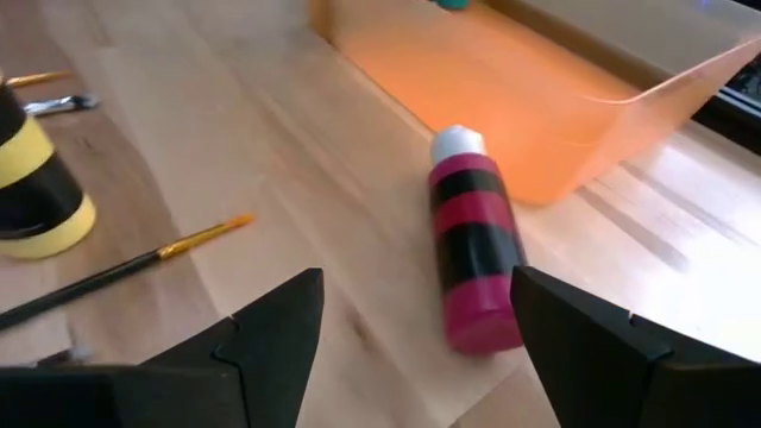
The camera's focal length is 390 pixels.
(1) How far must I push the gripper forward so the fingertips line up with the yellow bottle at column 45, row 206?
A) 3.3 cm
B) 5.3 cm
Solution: A) 3.3 cm
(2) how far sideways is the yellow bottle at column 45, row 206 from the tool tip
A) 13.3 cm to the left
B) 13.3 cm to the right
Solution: A) 13.3 cm to the left
